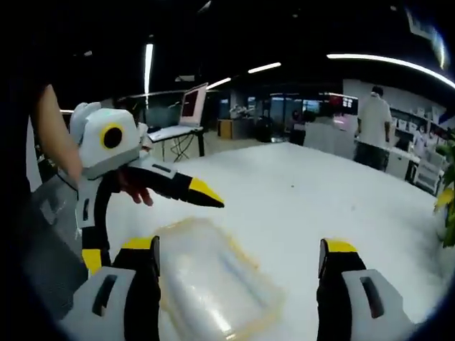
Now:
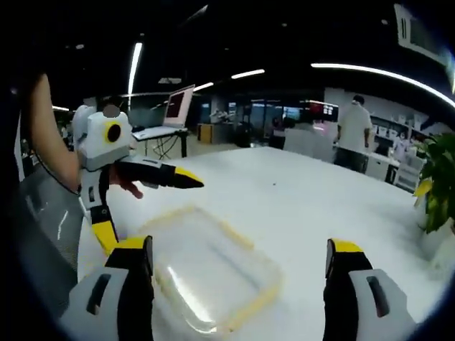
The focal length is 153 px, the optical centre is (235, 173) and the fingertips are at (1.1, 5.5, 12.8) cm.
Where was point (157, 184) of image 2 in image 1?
[169, 195]
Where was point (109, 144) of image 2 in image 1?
[107, 151]
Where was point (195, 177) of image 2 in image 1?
[211, 193]
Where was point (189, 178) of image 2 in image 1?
[205, 195]
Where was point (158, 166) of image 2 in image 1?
[171, 175]
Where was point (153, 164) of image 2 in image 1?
[165, 172]
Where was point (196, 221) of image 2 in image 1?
[206, 231]
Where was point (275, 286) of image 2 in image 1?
[279, 305]
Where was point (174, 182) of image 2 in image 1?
[188, 197]
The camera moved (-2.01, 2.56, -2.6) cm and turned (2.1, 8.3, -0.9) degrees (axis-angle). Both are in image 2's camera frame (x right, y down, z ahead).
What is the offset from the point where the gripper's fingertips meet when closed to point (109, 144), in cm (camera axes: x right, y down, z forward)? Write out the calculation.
Match in image 1: (107, 151)
Lens distortion: too large to triangulate
Estimated depth ≈ 13.7 cm
Right of the camera ≈ -15.5 cm
Down from the camera ≈ -3.5 cm
From the fingertips = (right, down, depth) − fingertips = (-15.5, -3.5, 13.7) − (1.1, 5.5, 12.8) = (-16.6, -9.0, 0.9) cm
Is that point where the fingertips would close? no
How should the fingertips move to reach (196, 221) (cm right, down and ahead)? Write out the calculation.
Match in image 1: (206, 231)
Lens distortion: small
Without the rotation = (206, 231) rotated by (-2.1, -8.3, 0.9) degrees = (181, 239)
Parallax in y = 239 − 221 = 18 px
Pixels from centre = 239 − 173 = 66 px
Depth = (focal length × move down − pixels from centre × move ahead) / parallax = (153 × 2.56 − 66 × (-2.6)) / 18 = (391.68 − (-171.6)) / 18 = 563.28 / 18 = 31.3 cm
Right of the camera ≈ -8.6 cm
Down from the camera ≈ 10.5 cm
From the fingertips = (right, down, depth) − fingertips = (-8.6, 10.5, 31.3) − (1.1, 5.5, 12.8) = (-9.7, 5.0, 18.5) cm
Is that point where the fingertips would close? no
